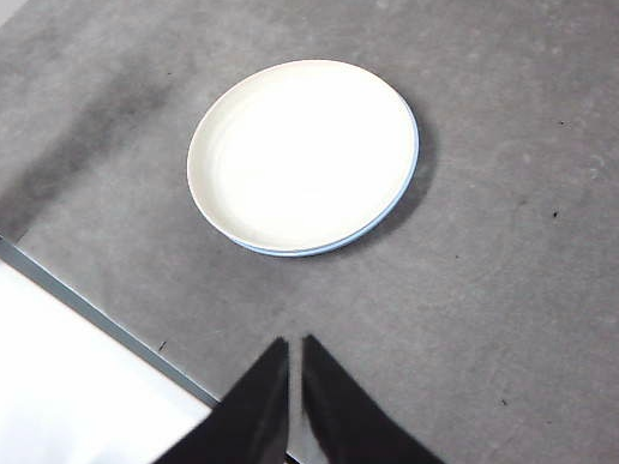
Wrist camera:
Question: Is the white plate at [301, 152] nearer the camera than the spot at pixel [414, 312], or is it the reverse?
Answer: That's the spot at pixel [414, 312].

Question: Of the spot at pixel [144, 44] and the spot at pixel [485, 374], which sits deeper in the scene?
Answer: I'd go with the spot at pixel [144, 44].

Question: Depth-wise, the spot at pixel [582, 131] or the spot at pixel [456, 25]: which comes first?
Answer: That's the spot at pixel [582, 131].

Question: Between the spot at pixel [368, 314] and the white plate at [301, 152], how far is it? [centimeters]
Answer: Roughly 16.6cm.

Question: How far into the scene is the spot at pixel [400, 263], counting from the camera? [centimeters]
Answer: Roughly 43.1cm from the viewpoint.

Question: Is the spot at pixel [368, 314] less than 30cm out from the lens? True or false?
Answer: False

